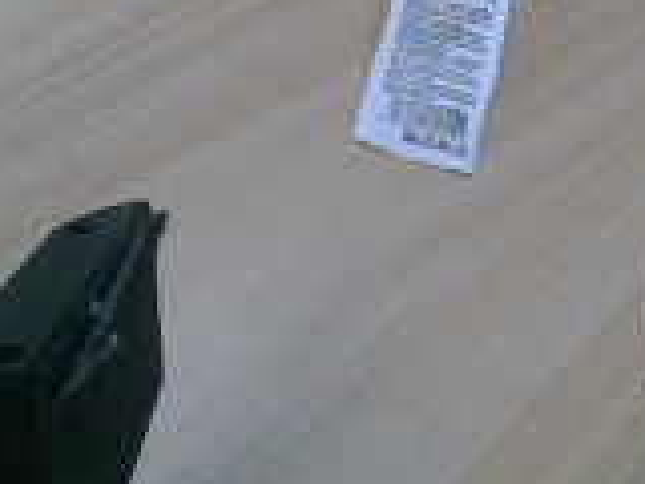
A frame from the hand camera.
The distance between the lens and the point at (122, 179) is 17.6 centimeters.
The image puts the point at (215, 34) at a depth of 20.4 centimeters.
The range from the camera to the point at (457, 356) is 17.1 centimeters.
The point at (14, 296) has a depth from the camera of 7.9 centimeters.
